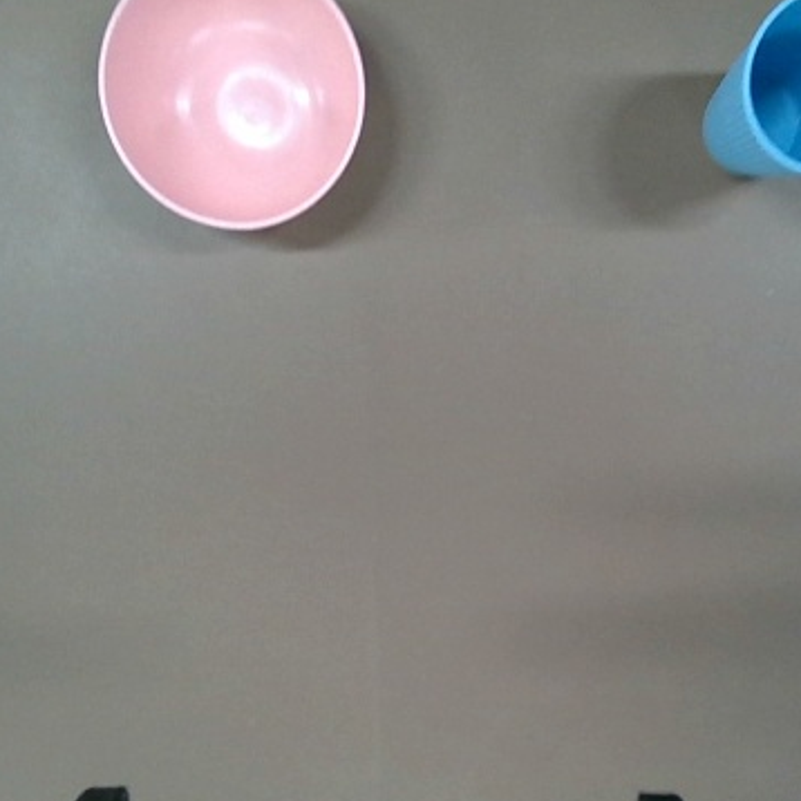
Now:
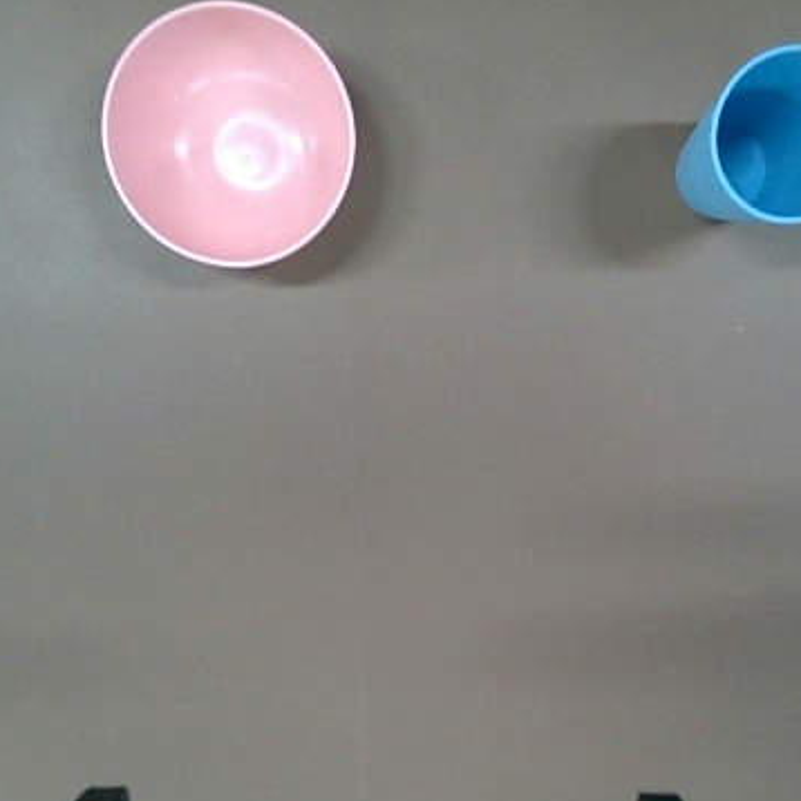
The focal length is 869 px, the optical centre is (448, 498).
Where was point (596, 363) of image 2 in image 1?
[618, 329]
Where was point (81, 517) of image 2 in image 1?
[85, 493]
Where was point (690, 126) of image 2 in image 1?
[719, 75]
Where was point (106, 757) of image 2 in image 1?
[110, 743]
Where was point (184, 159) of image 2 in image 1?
[186, 117]
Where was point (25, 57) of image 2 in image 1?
[19, 9]
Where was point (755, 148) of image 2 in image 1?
[787, 98]
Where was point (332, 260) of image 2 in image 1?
[342, 222]
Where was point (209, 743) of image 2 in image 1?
[219, 724]
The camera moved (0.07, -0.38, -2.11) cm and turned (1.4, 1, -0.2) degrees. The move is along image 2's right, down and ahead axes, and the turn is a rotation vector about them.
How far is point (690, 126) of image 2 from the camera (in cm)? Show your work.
Same point in image 1: (719, 75)
Lens distortion: small
Corrected for the turn = (719, 75) rotated by (-1.4, -1, 0.2) degrees = (701, 104)
Shift in y = 104 - 126 = -22 px
Pixels from centre = 104 - 498 = -394 px
Depth = (focal length * move down - pixels from centre * move ahead) / shift = (869 * (-0.38) - (-394) * (-2.11)) / (-22) = (-330.22 - 831.34) / (-22) = -1161.56 / (-22) = 52.8 cm
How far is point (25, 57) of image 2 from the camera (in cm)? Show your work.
Same point in image 1: (19, 9)
Lens distortion: small
Corrected for the turn = (19, 9) rotated by (-1.4, -1, 0.2) degrees = (8, 31)
Shift in y = 31 - 57 = -26 px
Pixels from centre = 31 - 498 = -467 px
Depth = (focal length * move down - pixels from centre * move ahead) / shift = (869 * (-0.38) - (-467) * (-2.11)) / (-26) = (-330.22 - 985.37) / (-26) = -1315.59 / (-26) = 50.6 cm
